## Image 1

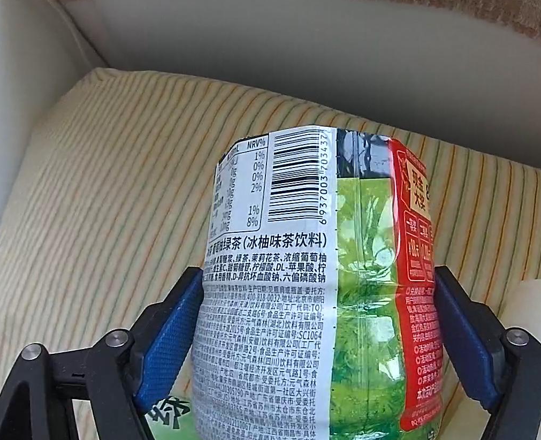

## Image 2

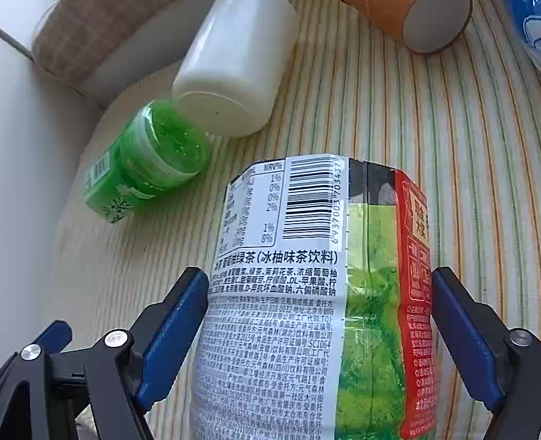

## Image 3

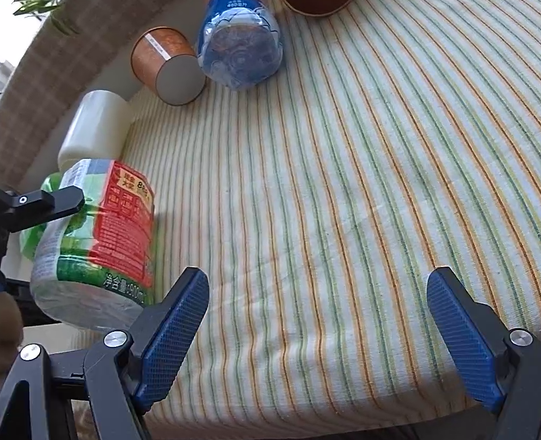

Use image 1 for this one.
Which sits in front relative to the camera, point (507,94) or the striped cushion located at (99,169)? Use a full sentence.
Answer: Between point (507,94) and the striped cushion located at (99,169), the lens is nearest to point (507,94).
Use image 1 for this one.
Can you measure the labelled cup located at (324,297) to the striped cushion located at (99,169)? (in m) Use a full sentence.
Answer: The actual distance between the labelled cup located at (324,297) and the striped cushion located at (99,169) is close to 0.208 m.
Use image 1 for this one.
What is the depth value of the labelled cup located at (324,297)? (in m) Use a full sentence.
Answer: The labelled cup located at (324,297) lies at roughly 0.079 m from the camera.
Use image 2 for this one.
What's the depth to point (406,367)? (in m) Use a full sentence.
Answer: The distance from the camera to point (406,367) comes out to 0.077 m.
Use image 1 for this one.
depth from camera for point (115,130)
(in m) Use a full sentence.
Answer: By my estimate, point (115,130) is 0.229 m from the camera.
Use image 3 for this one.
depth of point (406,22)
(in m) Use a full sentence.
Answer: By my estimate, point (406,22) is 0.181 m from the camera.
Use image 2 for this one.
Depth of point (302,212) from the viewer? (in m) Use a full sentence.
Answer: The camera sees point (302,212) at a depth of 0.091 m.
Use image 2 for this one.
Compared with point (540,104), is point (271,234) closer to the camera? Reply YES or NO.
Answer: YES
